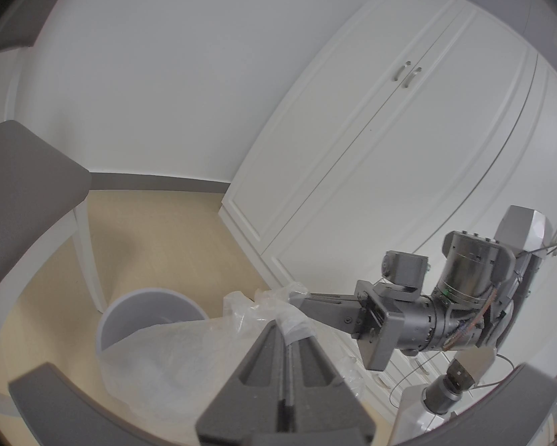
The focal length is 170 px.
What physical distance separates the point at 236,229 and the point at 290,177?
414 millimetres

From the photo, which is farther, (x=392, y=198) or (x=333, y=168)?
(x=333, y=168)

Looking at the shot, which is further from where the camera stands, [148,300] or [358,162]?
[358,162]

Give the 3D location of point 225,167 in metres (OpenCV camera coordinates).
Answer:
(-0.338, -0.355, 1.065)

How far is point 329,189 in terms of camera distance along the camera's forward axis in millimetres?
609

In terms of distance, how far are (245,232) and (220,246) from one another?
0.465ft

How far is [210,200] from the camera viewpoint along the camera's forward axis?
1.069m

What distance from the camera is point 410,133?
43.2cm

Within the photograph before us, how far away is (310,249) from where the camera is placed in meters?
0.666

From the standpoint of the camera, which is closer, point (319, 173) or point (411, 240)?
point (411, 240)

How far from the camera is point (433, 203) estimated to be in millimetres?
412

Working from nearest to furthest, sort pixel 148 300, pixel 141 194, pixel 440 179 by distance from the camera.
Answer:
pixel 148 300 → pixel 440 179 → pixel 141 194

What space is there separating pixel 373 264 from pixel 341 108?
1.895 feet

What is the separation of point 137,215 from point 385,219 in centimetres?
99.2

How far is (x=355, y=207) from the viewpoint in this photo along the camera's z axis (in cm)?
56.1

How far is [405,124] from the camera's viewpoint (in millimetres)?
437

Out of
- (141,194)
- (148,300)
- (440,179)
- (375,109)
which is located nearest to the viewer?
(148,300)

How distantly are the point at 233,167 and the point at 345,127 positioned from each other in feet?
2.510

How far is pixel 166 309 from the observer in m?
0.337

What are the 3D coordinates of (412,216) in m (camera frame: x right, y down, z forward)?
(0.418, -0.023, 0.453)

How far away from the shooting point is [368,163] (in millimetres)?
524

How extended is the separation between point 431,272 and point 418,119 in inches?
19.58

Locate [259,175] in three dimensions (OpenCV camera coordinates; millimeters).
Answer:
(-92, -223, 796)
